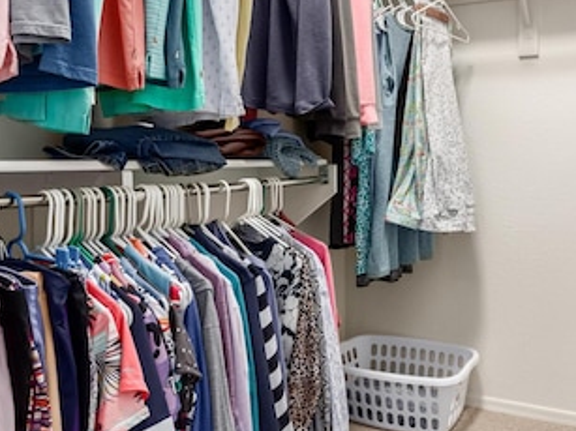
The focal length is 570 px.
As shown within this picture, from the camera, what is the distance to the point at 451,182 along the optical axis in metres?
1.92

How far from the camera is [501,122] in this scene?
2091 mm

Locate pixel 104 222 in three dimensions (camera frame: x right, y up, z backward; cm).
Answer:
(-34, -1, -118)

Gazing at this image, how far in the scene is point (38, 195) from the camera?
3.63ft

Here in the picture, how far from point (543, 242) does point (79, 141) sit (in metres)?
1.60

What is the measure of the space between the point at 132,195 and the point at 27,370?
413mm

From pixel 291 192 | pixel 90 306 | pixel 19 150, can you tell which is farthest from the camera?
pixel 291 192

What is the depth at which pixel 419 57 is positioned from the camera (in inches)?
74.4

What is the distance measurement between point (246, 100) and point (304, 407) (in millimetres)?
738

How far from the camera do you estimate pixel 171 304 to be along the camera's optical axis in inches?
42.9

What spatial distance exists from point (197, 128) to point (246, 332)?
0.62 m

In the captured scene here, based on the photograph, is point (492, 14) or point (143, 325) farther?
point (492, 14)

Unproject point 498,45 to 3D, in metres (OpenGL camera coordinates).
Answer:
(0.81, 0.66, -2.07)

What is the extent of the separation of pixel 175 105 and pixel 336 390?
2.55 feet

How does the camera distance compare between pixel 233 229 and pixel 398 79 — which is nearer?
pixel 233 229

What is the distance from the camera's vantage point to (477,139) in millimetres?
2150

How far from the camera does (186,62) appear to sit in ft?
3.65

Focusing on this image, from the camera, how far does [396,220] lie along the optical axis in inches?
73.7

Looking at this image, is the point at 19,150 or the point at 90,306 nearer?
the point at 90,306

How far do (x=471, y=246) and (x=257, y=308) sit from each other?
4.07ft

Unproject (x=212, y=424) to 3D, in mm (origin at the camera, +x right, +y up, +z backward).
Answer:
(-131, -393, -1178)

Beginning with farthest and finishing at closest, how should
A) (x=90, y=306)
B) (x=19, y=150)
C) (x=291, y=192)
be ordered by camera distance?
1. (x=291, y=192)
2. (x=19, y=150)
3. (x=90, y=306)

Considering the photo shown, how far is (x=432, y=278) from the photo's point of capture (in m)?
2.32
